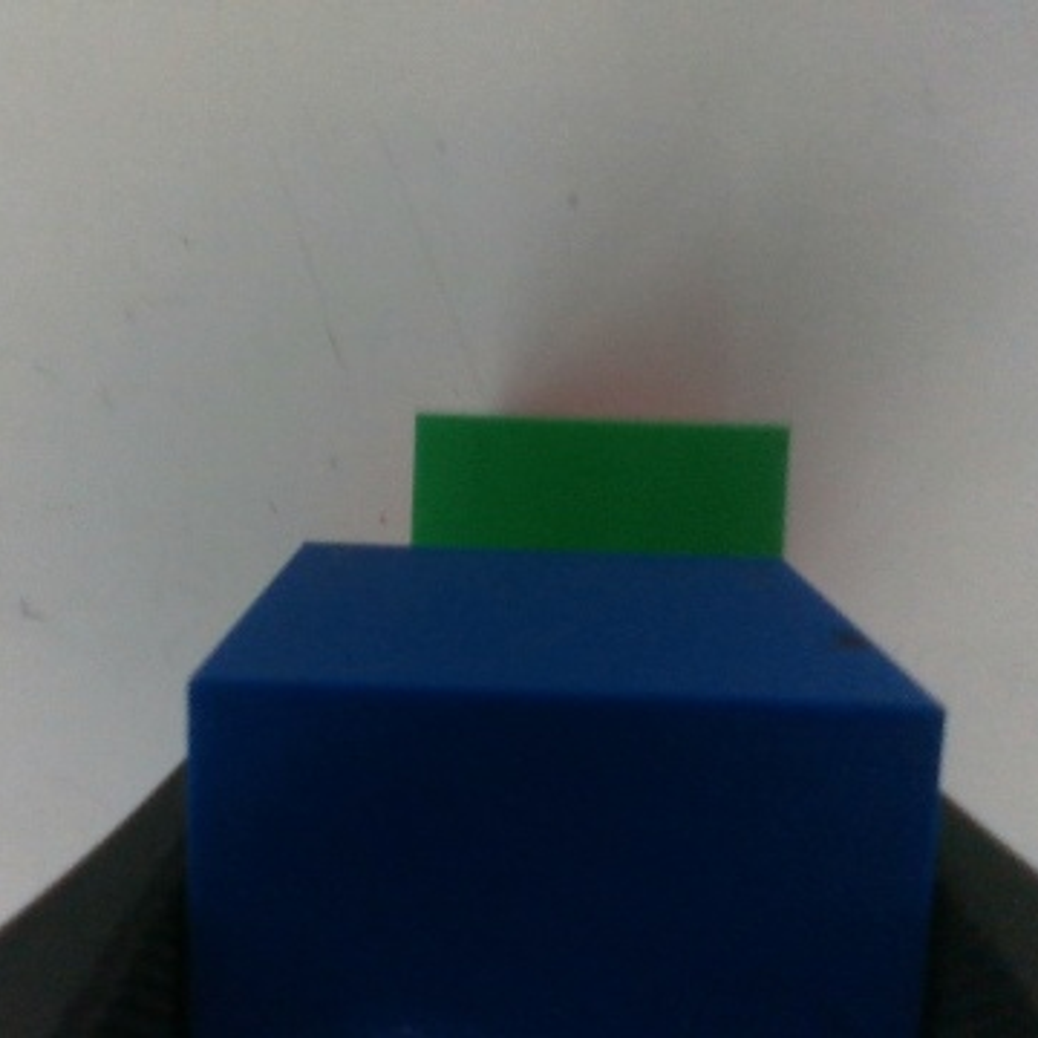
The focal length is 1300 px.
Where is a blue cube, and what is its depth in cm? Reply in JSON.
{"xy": [563, 765], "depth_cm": 9.0}
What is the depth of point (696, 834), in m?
0.091
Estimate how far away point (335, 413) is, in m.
0.263
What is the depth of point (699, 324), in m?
0.261
